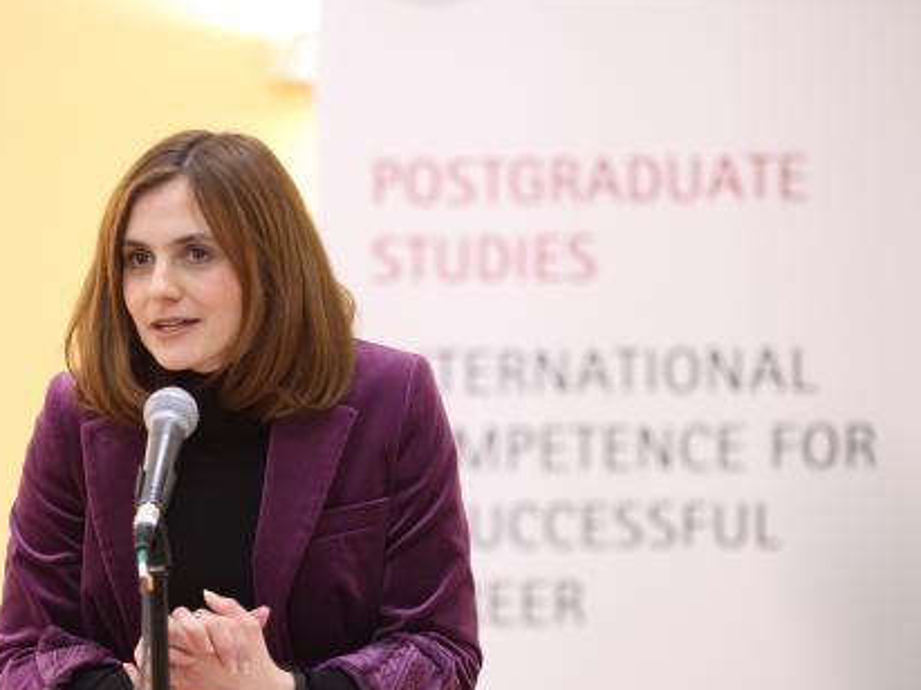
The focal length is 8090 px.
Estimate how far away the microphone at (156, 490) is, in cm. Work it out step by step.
Opposite edges: (170, 386), (153, 571)
Real span parallel to the image plane ~ 15.3 cm
Apparent span = sqrt((170 - 153)**2 + (571 - 386)**2) = 186 px
Depth = focal length * real span / apparent span = 8090 * 15.3 / 186 = 665.5 cm
